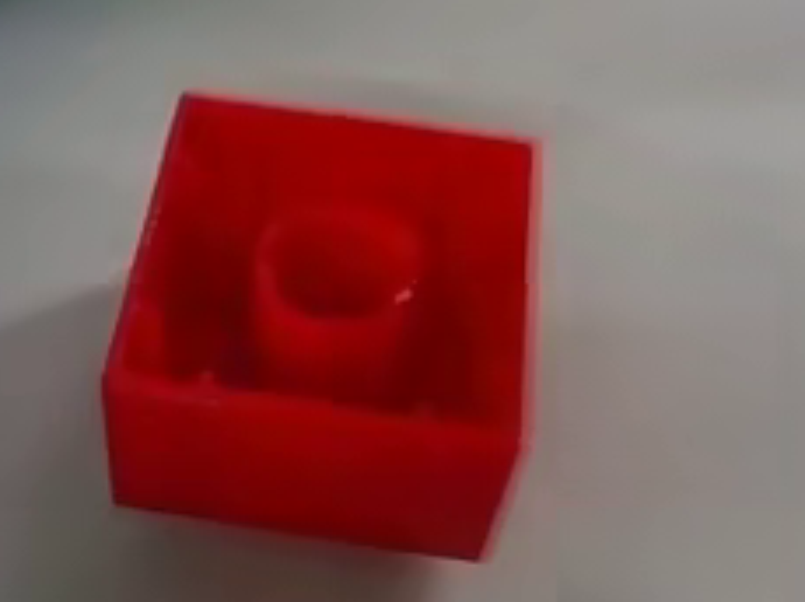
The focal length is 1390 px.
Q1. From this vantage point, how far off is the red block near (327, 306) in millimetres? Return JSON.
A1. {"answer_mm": 109}

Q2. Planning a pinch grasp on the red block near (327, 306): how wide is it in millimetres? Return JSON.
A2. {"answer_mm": 30}

